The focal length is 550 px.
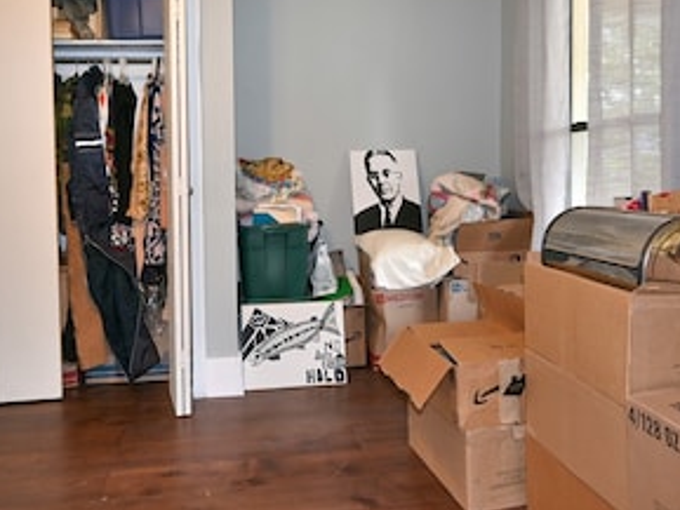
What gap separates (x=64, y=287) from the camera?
106 inches

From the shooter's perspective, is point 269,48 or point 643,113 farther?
point 269,48

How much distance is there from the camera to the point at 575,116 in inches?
115

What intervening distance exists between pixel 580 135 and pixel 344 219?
4.58 ft

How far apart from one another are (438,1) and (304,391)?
2.43 metres

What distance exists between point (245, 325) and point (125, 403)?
646 millimetres

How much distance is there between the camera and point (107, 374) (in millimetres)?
2876

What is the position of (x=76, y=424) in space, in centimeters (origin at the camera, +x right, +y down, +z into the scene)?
(-113, 70, 240)

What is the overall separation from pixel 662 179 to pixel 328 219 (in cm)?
185

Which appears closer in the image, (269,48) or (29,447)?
(29,447)

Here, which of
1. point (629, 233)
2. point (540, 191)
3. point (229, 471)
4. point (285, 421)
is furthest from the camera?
point (540, 191)

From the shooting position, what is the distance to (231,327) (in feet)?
8.84

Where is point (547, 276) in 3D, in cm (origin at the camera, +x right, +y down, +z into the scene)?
(57, 5, 161)

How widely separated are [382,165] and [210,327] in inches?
56.4

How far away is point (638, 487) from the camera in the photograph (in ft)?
4.32

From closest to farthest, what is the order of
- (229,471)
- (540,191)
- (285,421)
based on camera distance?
(229,471) < (285,421) < (540,191)

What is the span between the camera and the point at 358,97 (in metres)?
3.33

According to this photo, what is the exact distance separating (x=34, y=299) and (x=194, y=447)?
1.04 m

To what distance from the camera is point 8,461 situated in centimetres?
210

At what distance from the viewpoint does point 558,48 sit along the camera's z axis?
9.33 feet

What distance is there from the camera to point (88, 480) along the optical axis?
1978mm

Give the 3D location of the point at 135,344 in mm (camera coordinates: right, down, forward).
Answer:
(-1029, 422, 2763)

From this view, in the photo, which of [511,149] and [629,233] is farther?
[511,149]
